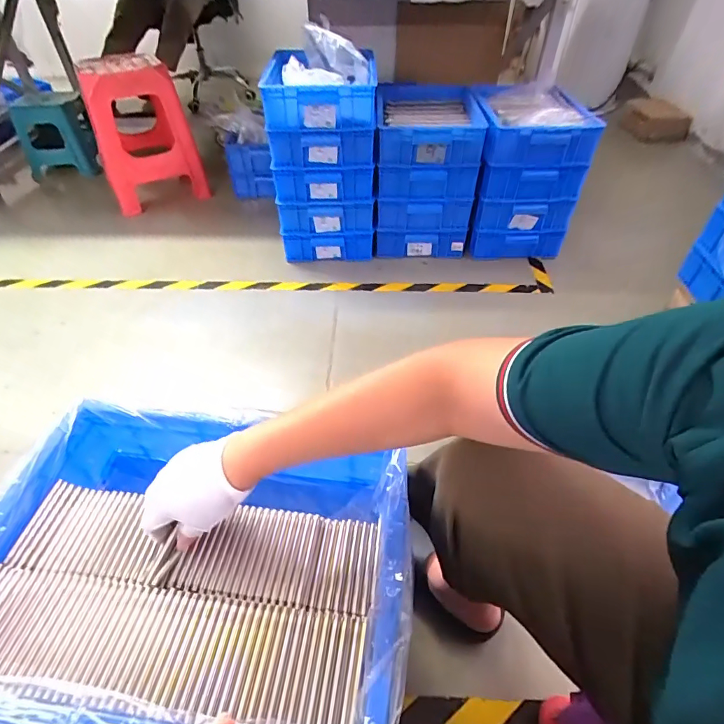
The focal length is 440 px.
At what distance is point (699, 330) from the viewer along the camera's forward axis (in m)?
0.225

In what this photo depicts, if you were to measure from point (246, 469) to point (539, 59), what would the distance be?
229.0 centimetres

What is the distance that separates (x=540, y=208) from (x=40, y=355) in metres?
1.588

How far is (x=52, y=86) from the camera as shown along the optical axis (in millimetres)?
2095

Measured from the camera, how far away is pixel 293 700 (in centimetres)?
35.2

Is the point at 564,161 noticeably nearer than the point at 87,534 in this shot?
No

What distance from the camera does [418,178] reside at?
4.131 feet

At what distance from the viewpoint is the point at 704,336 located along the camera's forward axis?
0.222 meters

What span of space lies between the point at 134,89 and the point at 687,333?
5.699 feet

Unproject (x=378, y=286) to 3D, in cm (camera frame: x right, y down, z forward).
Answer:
(5.0, -23.2, 135.7)

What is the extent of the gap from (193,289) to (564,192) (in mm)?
1140

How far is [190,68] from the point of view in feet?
7.357

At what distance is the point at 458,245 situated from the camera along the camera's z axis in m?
1.425

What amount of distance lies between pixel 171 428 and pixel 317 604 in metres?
0.269

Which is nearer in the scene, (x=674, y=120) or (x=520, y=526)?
(x=520, y=526)

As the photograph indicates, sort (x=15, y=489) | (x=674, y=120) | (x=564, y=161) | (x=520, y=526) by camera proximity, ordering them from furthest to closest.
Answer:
(x=674, y=120)
(x=564, y=161)
(x=15, y=489)
(x=520, y=526)

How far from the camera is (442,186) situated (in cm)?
128.0

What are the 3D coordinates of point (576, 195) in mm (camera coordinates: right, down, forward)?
(644, -499, 1331)

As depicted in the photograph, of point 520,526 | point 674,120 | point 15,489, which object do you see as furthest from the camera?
point 674,120

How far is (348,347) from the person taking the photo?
1.255m

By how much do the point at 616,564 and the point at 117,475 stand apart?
0.570 metres

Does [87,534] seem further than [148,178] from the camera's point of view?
No

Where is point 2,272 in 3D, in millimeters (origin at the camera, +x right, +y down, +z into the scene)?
(-1117, -277, 1379)
